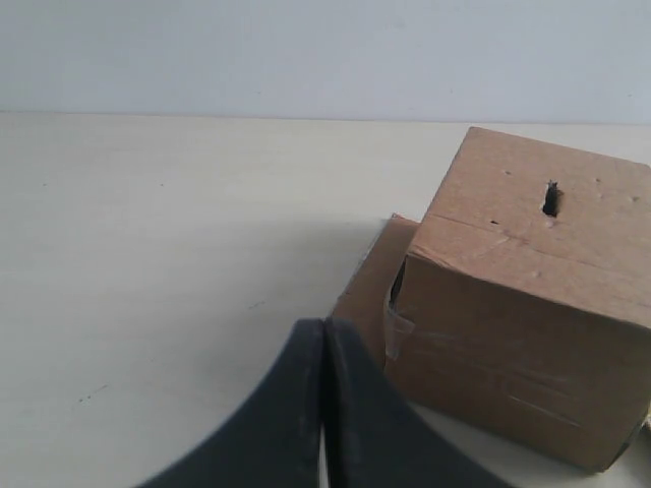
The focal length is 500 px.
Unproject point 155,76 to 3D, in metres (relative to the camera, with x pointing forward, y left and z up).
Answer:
(0.633, 0.212, 0.182)

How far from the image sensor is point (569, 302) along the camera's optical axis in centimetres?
24.0

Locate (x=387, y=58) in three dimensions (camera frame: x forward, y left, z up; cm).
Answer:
(63.6, -8.0, 20.6)

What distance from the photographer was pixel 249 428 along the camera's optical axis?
0.072 metres

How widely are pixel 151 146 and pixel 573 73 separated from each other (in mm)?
545

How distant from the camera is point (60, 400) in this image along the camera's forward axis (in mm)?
307

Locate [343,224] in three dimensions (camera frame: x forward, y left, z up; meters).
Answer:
(0.475, -0.019, -0.003)

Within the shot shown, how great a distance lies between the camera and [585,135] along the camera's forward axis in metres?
0.673

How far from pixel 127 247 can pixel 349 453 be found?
0.404 m

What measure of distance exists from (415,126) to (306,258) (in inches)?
12.78

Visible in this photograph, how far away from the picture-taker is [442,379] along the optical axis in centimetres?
29.6

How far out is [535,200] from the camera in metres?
0.316

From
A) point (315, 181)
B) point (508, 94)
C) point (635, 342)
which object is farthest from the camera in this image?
point (508, 94)

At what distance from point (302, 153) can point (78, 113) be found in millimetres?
305

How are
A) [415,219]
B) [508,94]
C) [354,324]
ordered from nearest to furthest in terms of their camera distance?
[354,324]
[415,219]
[508,94]

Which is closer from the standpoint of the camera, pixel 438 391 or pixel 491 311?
pixel 491 311

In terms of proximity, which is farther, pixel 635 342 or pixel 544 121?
pixel 544 121

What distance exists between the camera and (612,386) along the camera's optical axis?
0.825 ft

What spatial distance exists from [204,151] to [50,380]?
1.058 ft

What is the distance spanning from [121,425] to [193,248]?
0.555 feet

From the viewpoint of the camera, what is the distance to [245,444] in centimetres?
6.8

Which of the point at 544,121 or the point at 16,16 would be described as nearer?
the point at 16,16

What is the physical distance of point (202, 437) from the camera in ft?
0.956
